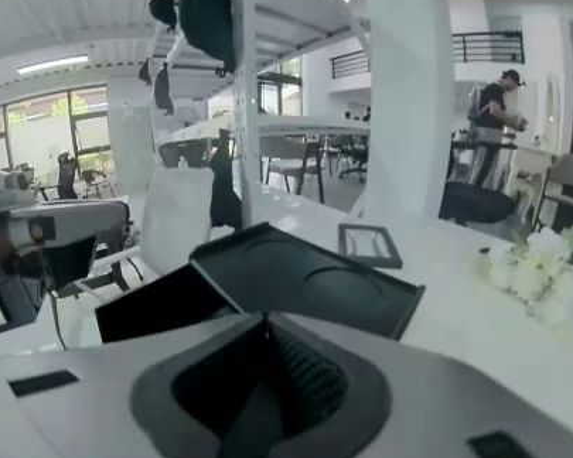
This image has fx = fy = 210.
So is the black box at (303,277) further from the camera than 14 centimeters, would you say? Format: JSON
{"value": true}

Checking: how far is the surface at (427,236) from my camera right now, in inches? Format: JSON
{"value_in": 18.1}

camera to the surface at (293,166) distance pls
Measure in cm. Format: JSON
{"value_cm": 157.0}

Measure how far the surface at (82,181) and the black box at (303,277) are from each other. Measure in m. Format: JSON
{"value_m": 4.826}

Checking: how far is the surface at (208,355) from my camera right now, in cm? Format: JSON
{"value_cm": 6.8}

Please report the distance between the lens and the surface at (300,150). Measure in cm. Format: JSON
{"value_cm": 144.6}

